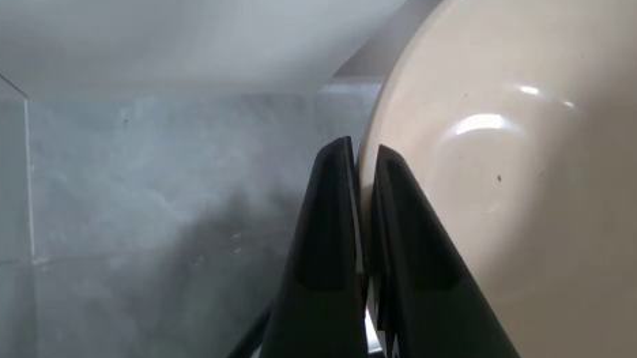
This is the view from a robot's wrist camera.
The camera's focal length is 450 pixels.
Is the camera more than 100 centimetres away from pixel (332, 46)? Format: JSON
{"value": false}

How far away does pixel (324, 51) sit from the point where this was shot (centimetres)? Format: JSON
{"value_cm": 51.9}

Estimate how far from the lens pixel (534, 18) is. I need it in centimetres. Format: JSON
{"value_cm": 13.0}

What's the 3D distance pixel (515, 131) to pixel (325, 76) (centimetres)? Format: JSON
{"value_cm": 47.7}

